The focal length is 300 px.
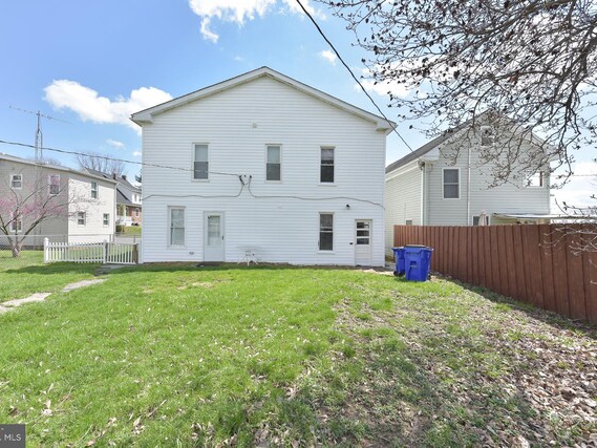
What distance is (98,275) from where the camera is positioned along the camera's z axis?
30.9 ft

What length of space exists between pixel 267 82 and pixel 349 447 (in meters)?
12.4

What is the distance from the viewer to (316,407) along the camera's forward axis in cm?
277

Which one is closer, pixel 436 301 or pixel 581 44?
pixel 581 44

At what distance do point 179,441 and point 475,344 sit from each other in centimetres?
384

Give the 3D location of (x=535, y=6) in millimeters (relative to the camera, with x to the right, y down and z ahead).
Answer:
(2644, -2429, 3453)

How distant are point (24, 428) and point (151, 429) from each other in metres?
1.07

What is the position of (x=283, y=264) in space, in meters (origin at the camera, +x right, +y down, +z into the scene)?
(-0.60, 1.61, 11.81)

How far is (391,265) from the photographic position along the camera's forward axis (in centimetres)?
1253

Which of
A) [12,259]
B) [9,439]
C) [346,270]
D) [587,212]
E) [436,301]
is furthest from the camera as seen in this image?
[12,259]

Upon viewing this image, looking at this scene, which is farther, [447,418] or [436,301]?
[436,301]

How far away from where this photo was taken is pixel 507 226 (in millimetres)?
7613

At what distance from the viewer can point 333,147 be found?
12266 millimetres

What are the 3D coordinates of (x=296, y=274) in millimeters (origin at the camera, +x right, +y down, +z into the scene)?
(-80, 1587, 9480)

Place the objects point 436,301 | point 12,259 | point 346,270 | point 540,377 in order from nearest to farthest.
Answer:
point 540,377
point 436,301
point 346,270
point 12,259

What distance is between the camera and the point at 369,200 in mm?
12239

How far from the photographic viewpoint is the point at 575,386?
3.25 meters

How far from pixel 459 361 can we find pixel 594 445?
131cm

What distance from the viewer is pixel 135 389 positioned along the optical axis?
2971 mm

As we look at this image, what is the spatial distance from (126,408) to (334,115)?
11.7 meters

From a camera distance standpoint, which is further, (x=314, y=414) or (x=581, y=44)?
(x=581, y=44)

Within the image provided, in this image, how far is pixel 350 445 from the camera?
7.73 ft

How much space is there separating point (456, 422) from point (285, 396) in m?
1.51
